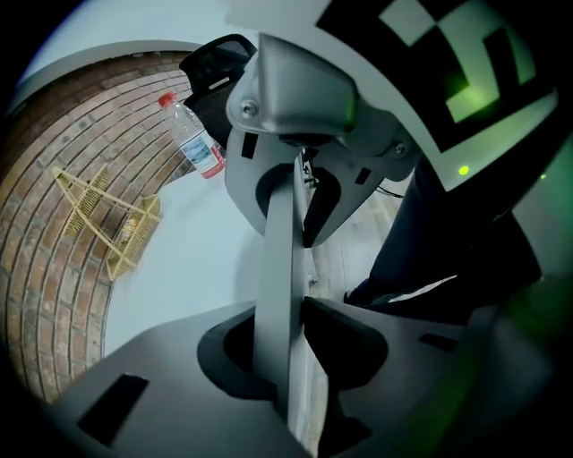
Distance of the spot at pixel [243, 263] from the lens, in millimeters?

About 163 mm.

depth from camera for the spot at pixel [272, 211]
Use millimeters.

About 78 mm.

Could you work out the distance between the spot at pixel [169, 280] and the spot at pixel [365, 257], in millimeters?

About 1042 mm.

